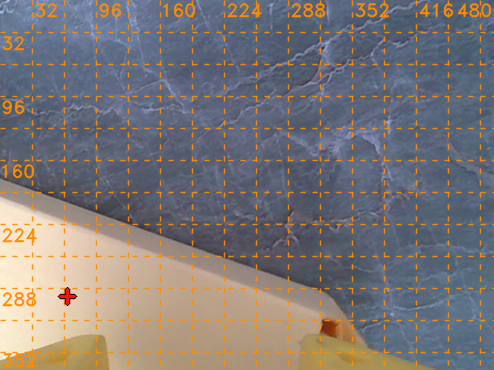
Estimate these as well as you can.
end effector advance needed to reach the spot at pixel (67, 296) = 1.9 cm.
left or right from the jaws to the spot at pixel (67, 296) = Left.
